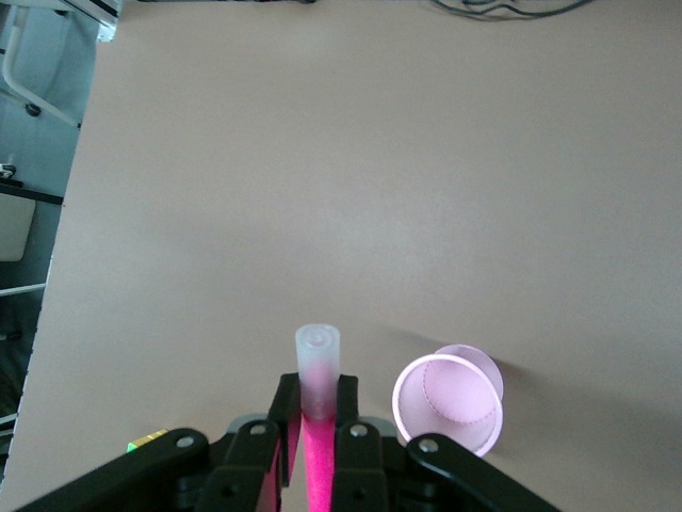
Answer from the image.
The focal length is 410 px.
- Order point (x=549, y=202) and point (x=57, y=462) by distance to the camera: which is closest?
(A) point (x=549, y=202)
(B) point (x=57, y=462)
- (A)
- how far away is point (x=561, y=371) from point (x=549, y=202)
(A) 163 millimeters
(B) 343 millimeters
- (A)
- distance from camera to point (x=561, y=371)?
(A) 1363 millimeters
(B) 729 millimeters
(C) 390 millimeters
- (C)
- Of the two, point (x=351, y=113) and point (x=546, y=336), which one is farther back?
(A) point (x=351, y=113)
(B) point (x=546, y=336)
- (A)
